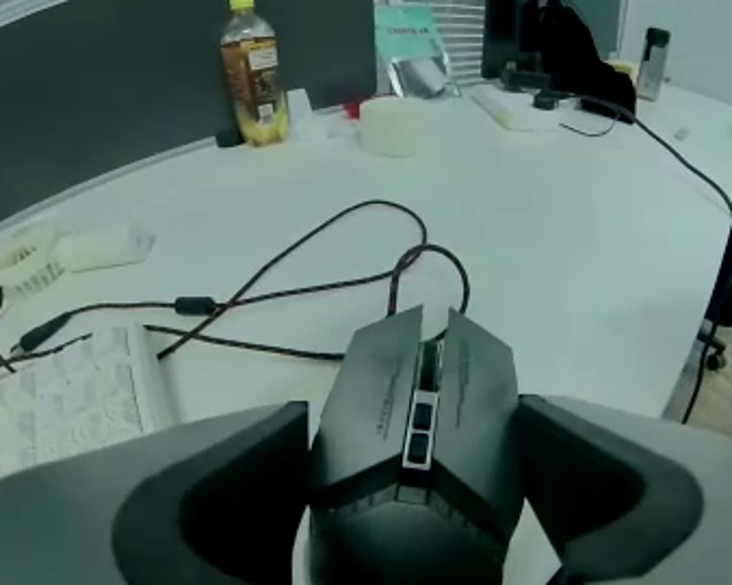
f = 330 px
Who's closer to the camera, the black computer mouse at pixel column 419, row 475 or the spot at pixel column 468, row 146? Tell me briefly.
The black computer mouse at pixel column 419, row 475, it seems.
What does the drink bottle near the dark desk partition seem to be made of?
Clear plastic
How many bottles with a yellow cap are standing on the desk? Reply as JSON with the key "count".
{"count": 1}
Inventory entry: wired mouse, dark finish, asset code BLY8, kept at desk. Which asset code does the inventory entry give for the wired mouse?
The wired mouse has the asset code BLY8.
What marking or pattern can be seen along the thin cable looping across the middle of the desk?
The cable is dark with small reddish flecks along its length.
